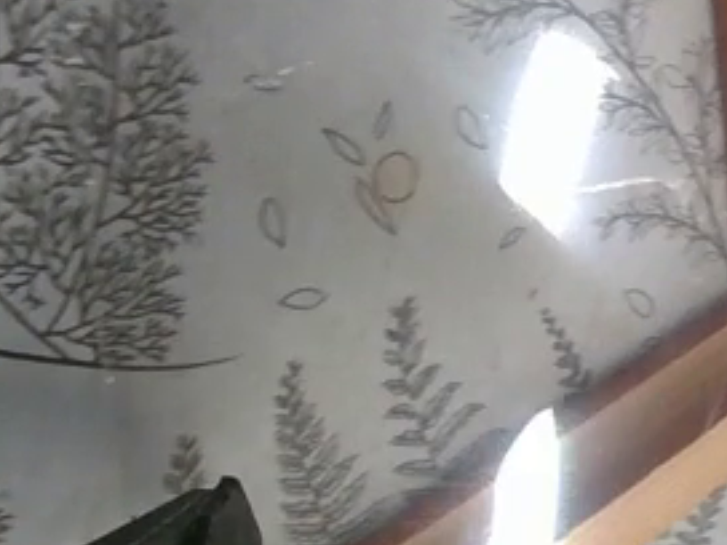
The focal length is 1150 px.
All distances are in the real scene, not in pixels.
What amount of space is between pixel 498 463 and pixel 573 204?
0.045m

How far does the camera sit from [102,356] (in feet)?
0.497

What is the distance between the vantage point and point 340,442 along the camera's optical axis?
175 millimetres

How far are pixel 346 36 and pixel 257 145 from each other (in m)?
0.019

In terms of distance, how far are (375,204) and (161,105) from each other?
0.110 ft

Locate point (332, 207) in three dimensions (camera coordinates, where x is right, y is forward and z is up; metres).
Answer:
(-0.003, 0.163, 0.009)

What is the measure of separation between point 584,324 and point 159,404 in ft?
0.244

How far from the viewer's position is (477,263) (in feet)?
0.586

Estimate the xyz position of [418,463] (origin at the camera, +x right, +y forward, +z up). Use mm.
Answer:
(9, 184, -31)

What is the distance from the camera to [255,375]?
16.4 centimetres

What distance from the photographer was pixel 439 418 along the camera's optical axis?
7.22 inches

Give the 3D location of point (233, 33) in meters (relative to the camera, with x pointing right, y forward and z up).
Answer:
(-0.015, 0.149, 0.029)

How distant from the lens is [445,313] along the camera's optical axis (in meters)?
0.178

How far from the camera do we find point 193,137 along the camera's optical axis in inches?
5.91

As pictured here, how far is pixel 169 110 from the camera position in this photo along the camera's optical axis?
0.147 meters

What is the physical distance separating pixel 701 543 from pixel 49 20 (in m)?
0.164

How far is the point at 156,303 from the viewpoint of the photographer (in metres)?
0.153
